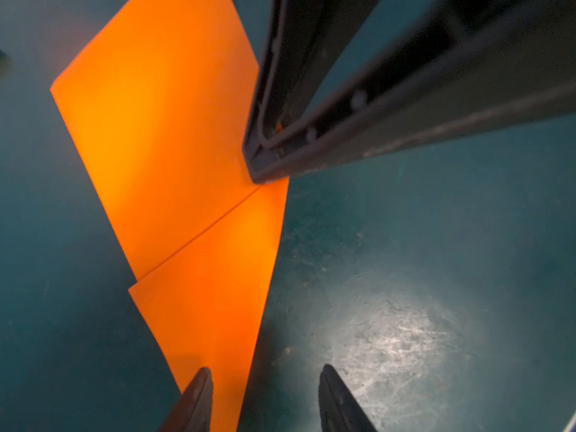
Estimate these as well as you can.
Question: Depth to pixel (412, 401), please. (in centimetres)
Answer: 12.7 centimetres

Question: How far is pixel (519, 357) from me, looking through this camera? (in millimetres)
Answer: 136 millimetres

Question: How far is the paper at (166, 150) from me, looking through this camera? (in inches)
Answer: 5.6 inches

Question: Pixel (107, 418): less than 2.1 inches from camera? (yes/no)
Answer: no

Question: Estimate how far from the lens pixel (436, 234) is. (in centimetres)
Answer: 15.1 centimetres

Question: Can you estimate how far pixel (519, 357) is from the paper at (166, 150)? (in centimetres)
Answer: 22.4 centimetres

